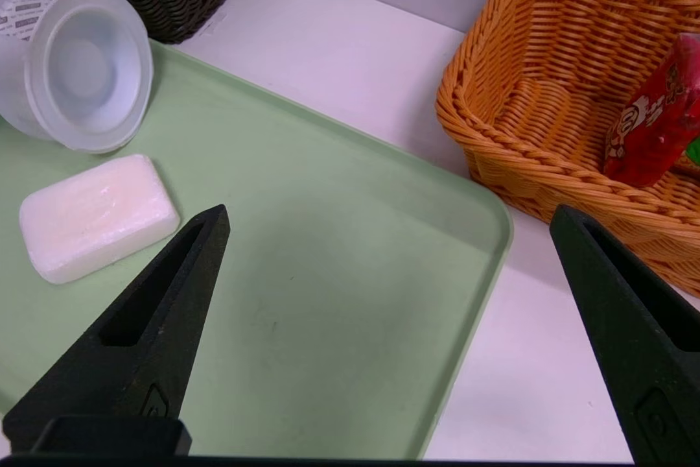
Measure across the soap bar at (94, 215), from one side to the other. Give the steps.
Real size ≈ 6.1 cm
Edges: (76, 175), (115, 261)
Size in the image = √((115 − 76)² + (261 − 175)²) = 94 px
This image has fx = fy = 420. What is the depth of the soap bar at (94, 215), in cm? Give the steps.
Depth = focal length × real size ÷ size in the image = 420 × 6.1 ÷ 94 = 27.3 cm
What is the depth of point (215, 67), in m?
0.347
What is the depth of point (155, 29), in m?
0.353
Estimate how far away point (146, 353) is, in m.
0.071
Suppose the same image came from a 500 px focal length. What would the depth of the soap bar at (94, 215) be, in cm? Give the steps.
Depth = focal length × real size ÷ size in the image = 500 × 6.1 ÷ 94 = 32.4 cm
